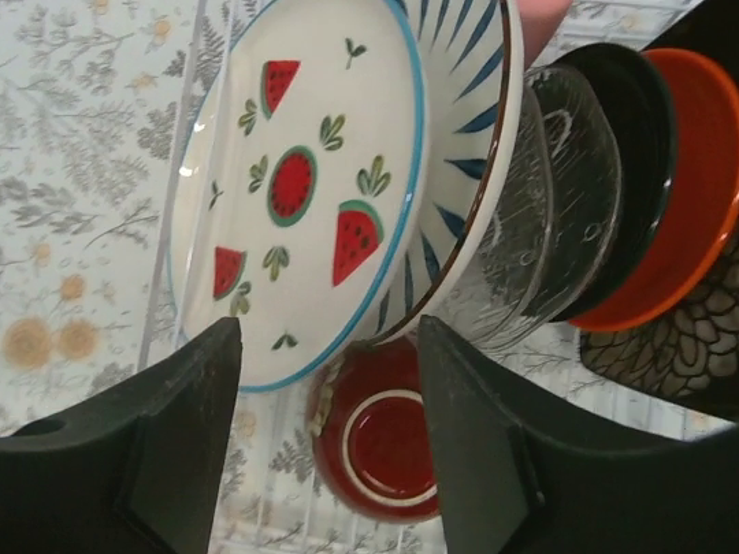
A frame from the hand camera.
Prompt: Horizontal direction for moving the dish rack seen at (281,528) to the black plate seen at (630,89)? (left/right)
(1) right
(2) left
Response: (1) right

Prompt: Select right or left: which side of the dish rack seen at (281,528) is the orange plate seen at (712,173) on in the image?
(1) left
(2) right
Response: (2) right

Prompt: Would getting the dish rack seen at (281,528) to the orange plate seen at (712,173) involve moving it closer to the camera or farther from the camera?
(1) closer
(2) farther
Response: (1) closer

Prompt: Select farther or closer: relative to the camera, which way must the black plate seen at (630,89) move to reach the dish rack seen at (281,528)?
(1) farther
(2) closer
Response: (1) farther

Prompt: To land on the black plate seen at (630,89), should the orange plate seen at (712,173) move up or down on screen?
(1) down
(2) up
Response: (2) up

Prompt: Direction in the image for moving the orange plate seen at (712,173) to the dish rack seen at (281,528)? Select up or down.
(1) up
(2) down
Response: (2) down

